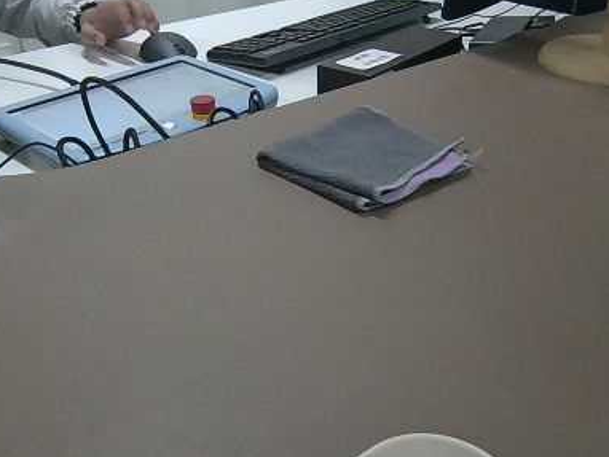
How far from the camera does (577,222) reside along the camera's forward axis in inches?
19.39

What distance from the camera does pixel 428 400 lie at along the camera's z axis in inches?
13.81

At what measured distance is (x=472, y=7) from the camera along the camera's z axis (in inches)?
33.87

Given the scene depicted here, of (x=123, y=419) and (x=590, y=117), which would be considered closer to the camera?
(x=123, y=419)

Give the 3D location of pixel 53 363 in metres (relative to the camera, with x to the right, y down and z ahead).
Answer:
(-0.126, 0.068, 0.376)

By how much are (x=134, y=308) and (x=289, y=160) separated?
0.19 m

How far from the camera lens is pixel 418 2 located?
1.34m

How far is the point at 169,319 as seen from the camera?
1.332 ft

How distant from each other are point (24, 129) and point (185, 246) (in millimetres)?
443

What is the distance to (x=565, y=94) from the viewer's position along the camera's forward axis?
0.70 metres

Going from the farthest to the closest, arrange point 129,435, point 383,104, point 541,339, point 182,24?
1. point 182,24
2. point 383,104
3. point 541,339
4. point 129,435

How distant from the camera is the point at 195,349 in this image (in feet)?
1.26

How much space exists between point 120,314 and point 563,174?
34.0cm

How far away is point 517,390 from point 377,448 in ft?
0.28

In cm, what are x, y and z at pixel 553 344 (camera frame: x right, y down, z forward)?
(12.9, 6.0, 38.5)

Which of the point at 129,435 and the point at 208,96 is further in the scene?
the point at 208,96

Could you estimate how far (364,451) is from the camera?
32.5 cm

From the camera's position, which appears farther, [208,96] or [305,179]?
[208,96]

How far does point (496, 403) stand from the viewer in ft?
1.14

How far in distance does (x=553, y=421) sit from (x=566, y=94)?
1.448 ft

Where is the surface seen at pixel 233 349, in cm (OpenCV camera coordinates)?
(-3.6, 6.2, 38.4)

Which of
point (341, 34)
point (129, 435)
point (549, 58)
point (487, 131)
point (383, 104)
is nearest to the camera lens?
point (129, 435)

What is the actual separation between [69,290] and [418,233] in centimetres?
21.9
